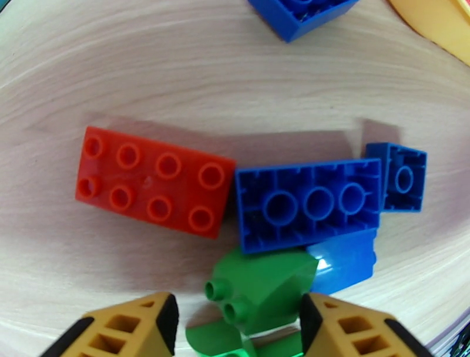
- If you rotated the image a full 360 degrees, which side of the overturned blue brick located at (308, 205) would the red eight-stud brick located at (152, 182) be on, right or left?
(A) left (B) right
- A
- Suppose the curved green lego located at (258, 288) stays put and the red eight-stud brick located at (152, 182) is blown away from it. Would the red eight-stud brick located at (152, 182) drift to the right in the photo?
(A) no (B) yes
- A
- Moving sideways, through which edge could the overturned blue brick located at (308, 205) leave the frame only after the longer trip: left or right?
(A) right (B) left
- B
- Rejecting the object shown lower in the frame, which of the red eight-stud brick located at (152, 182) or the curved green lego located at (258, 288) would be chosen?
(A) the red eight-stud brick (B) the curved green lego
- A
